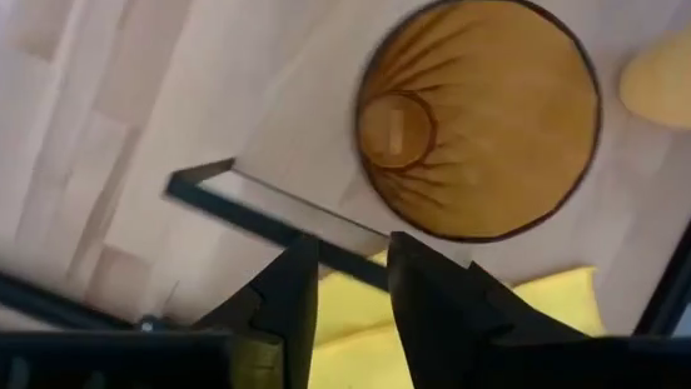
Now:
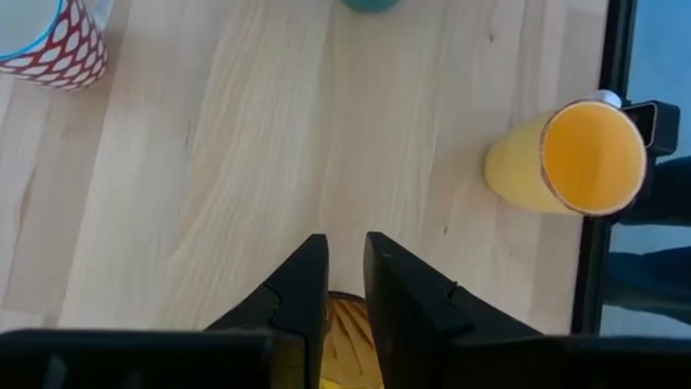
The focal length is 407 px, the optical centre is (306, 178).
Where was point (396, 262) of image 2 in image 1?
on the gripper
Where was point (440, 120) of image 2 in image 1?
[584, 10]
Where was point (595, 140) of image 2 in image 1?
out of view
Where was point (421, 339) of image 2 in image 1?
on the gripper
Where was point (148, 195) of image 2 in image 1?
[250, 27]
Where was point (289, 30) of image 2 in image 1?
out of view
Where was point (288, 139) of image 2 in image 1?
out of view
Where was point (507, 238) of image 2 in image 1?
[622, 159]
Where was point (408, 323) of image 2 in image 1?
on the gripper
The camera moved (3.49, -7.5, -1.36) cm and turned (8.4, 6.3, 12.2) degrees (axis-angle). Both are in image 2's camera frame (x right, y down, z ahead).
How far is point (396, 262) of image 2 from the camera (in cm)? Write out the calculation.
Match in image 1: it moves with the camera, so can't triangulate
Estimated depth: about 8.3 cm
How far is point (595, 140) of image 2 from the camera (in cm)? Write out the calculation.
Match in image 1: out of view, so can't triangulate
Estimated depth: about 32.1 cm
